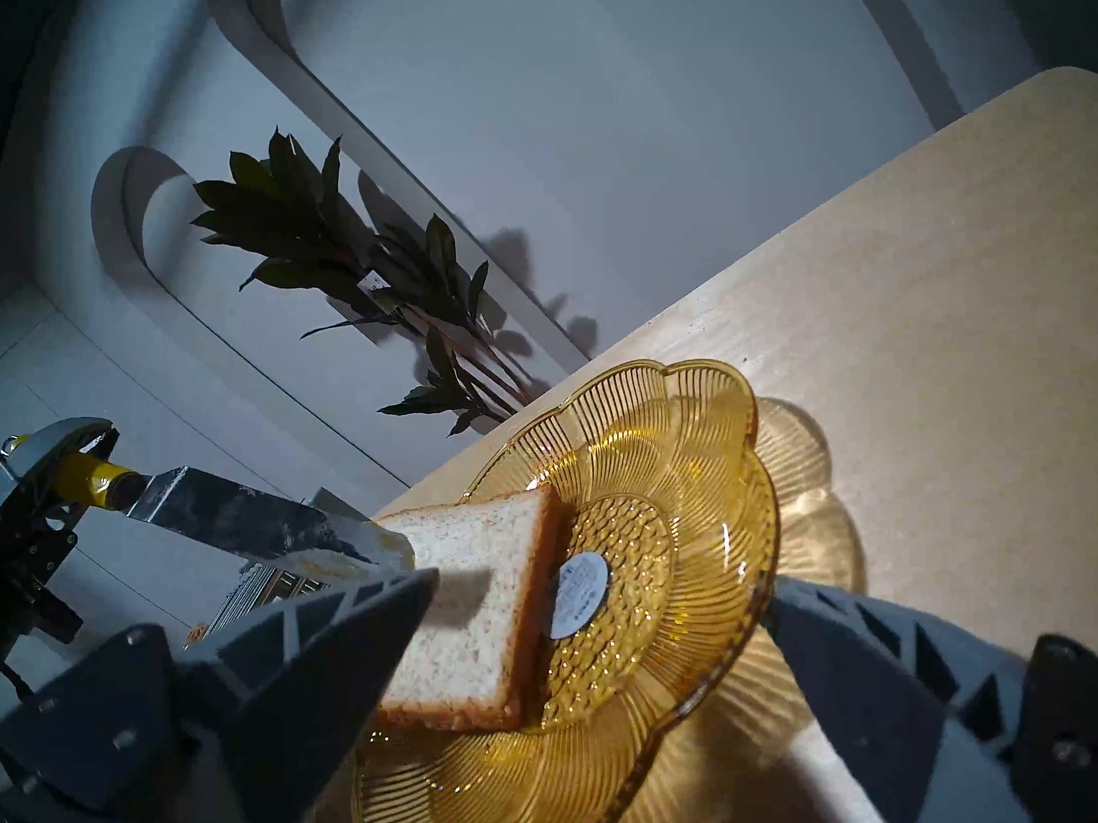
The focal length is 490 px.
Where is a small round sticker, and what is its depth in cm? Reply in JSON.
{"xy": [584, 578], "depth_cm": 18.5}
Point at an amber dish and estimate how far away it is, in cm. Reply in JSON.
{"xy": [659, 474], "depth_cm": 19.5}
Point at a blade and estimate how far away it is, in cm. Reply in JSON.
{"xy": [280, 533], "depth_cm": 18.8}
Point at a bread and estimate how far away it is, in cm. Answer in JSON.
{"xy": [463, 671], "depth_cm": 17.0}
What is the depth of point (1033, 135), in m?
0.181
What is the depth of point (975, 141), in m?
0.212
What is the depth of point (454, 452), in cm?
231.3
